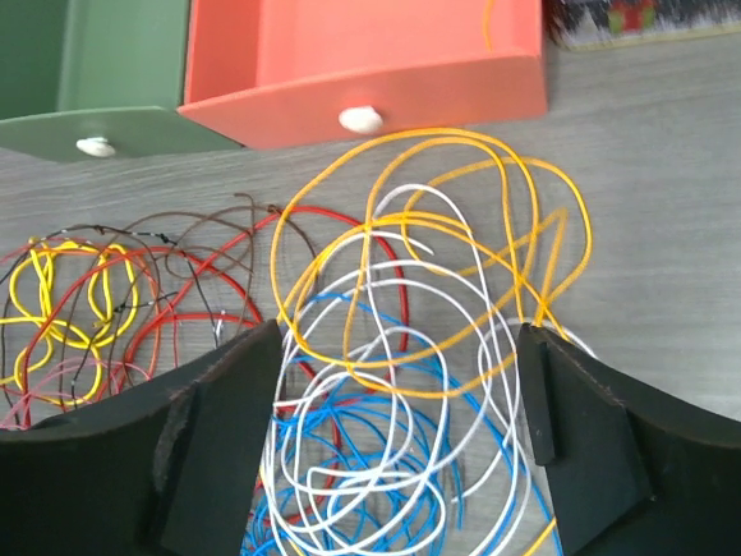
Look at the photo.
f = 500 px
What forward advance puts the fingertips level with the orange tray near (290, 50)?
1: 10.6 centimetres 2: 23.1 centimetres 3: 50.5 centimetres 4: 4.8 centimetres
2: 23.1 centimetres

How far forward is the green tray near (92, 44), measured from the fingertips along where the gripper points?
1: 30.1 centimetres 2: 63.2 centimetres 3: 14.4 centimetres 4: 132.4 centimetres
1: 30.1 centimetres

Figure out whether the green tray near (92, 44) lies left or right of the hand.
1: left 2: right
1: left

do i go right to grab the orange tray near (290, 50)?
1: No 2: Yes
1: No

